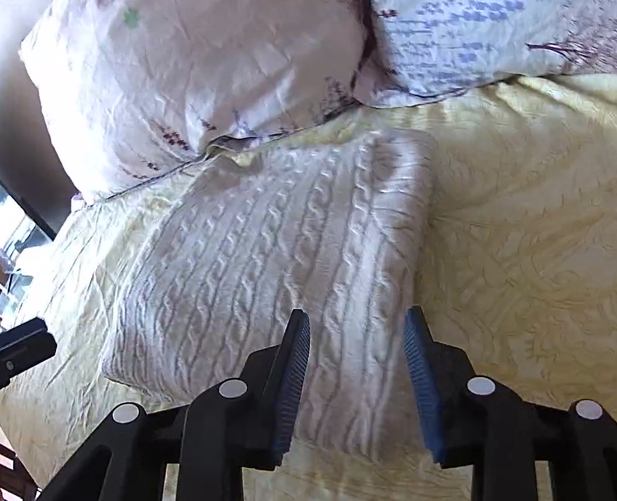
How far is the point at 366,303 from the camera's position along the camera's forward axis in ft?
0.536

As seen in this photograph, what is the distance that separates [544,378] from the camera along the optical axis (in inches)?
5.76

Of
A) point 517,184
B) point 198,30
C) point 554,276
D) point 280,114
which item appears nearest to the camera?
point 554,276

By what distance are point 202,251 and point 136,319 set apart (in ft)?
0.227

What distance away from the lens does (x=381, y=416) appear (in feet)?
0.443

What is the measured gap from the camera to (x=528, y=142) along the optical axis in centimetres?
23.9

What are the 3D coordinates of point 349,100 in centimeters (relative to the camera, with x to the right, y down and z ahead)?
(4.2, -16.4, 37.2)

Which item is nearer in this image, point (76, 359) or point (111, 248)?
point (76, 359)

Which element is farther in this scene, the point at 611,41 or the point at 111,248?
the point at 111,248

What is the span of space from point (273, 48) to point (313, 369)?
0.290 metres

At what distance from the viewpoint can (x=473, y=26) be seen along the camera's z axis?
9.64 inches

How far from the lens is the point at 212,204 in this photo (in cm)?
28.1

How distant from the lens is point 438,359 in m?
0.085

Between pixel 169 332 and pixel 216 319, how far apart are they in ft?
0.127

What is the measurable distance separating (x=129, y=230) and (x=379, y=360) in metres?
0.403

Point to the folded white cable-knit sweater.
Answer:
(267, 269)

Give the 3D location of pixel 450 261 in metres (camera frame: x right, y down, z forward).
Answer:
(0.088, 0.008, 0.214)

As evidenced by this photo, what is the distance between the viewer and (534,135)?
0.784ft
